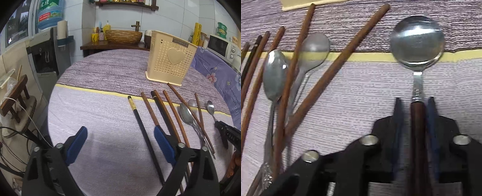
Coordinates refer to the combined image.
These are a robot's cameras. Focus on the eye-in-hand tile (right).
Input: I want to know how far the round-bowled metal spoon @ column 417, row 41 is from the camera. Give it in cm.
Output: 14.4 cm
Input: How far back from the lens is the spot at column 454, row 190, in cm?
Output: 9.4 cm
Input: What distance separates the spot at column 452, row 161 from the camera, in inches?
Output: 2.8 in
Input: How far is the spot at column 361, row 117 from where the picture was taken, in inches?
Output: 5.5 in
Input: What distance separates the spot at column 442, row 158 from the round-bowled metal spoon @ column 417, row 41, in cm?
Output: 10.1 cm
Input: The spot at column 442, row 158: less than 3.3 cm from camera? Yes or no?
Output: no
